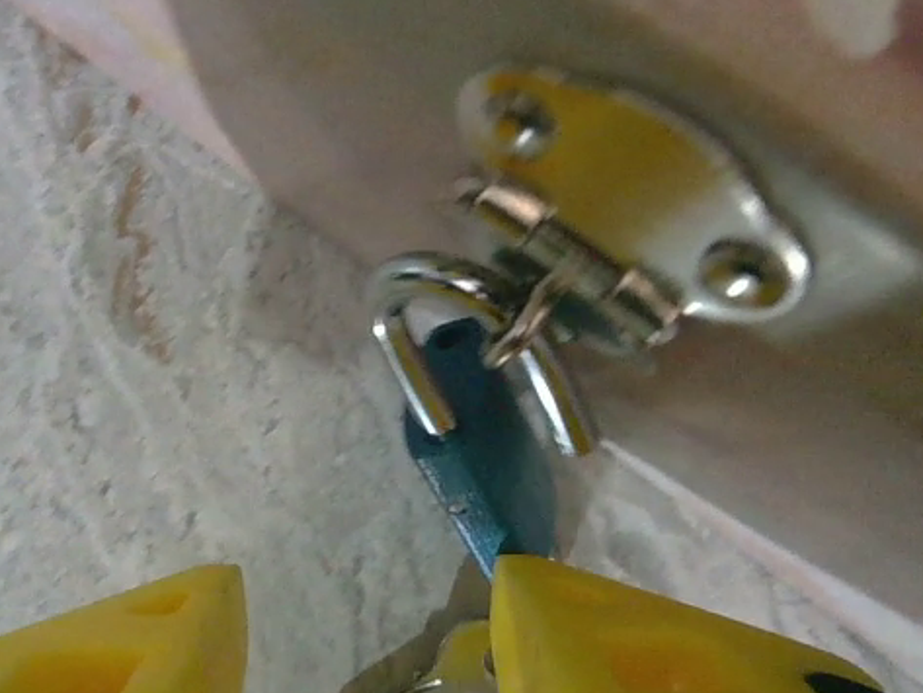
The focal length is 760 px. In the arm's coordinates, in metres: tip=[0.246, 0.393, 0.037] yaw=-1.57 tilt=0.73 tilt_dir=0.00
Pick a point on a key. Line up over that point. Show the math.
Key: pixel (461, 662)
Going straight down, the gripper lands at: (369, 587)
Offset right in the image ≈ 0.013 m
Offset up in the image ≈ -0.011 m
Image right, in the arm's axes = (cos(yaw), sin(yaw)) = (cos(-1.57), sin(-1.57)) = (0.001, -1.000)
Image up, in the arm's axes = (-sin(yaw), cos(yaw)) = (1.000, 0.001)
Move = offset right × image right + offset up × image up = 0.013 × (0.001, -1.000) + (-0.011) × (1.000, 0.001) = (-0.011, -0.013) m
New position = tip + move = (0.246, 0.393) + (-0.011, -0.013) = (0.235, 0.380) m
Distance to move = √((-0.011)² + (-0.013)²) = 0.017 m
Already lined up (within 0.02 m)? 0.017 < 0.02, so yes
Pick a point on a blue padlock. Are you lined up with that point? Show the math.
Blue padlock: pixel (484, 446)
Going straight down, the gripper lands at: (369, 587)
Offset right in the image ≈ 0.015 m
Offset up in the image ≈ 0.018 m
Image right, in the arm's axes = (cos(yaw), sin(yaw)) = (cos(-1.57), sin(-1.57)) = (0.001, -1.000)
Image up, in the arm's axes = (-sin(yaw), cos(yaw)) = (1.000, 0.001)
Move = offset right × image right + offset up × image up = 0.015 × (0.001, -1.000) + 0.018 × (1.000, 0.001) = (0.018, -0.015) m
New position = tip + move = (0.246, 0.393) + (0.018, -0.015) = (0.264, 0.378) m
Distance to move = √(0.018² + (-0.015)²) = 0.023 m
Lined up (within 0.02 m)? 0.023 ≥ 0.02, so no
